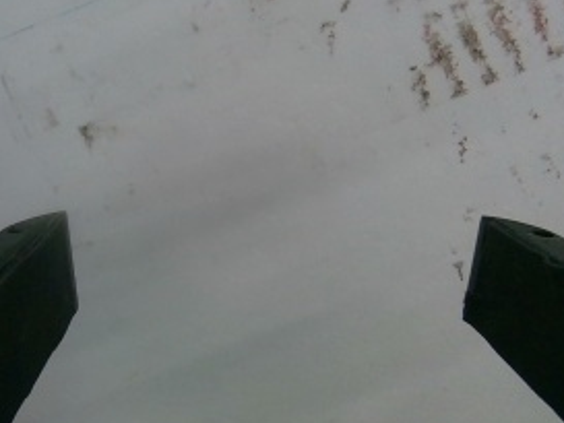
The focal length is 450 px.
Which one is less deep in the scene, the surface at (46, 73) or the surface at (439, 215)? The surface at (46, 73) is closest.
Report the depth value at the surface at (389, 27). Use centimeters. The depth is 15.7 centimetres.
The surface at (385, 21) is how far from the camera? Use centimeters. 15.7 centimetres from the camera.
